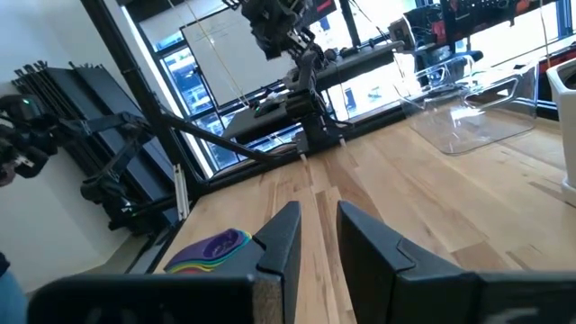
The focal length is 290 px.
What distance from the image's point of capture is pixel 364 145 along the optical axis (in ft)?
2.269

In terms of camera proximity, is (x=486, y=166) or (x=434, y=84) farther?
(x=434, y=84)

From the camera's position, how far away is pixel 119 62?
2.203 feet

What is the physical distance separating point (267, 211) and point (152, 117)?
399mm

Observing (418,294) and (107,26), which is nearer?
(418,294)

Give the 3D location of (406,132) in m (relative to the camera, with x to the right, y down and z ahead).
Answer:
(0.254, -0.069, 0.661)

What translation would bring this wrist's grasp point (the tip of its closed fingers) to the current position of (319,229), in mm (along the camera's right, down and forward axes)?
(29, 83, 336)

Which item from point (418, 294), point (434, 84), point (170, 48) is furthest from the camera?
point (170, 48)

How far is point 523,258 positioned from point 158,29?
3.918 m

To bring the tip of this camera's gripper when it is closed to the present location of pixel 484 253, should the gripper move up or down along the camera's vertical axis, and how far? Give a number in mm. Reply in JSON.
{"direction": "down", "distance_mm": 74}

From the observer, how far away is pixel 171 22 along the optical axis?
331.6cm

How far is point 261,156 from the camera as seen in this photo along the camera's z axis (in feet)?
2.558

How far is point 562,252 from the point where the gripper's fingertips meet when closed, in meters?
0.289

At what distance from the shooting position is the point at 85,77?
2.534 m

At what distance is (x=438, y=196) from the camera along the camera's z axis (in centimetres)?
40.7

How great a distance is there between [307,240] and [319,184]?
177 millimetres

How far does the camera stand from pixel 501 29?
8.608 feet

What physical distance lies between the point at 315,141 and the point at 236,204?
0.260 metres

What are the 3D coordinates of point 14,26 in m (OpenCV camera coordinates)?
(-2.208, -1.079, 2.291)

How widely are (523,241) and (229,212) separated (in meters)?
0.507

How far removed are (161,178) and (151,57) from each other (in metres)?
1.521

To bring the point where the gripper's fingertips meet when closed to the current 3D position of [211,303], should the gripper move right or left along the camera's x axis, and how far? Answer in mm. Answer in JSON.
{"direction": "left", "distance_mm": 20}

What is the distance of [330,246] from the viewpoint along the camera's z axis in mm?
401

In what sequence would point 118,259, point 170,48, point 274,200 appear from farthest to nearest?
point 170,48 > point 118,259 > point 274,200

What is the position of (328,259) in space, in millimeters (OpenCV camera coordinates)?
(44, 125, 379)

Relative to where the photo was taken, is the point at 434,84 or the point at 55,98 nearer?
the point at 434,84

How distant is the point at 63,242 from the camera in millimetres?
2398
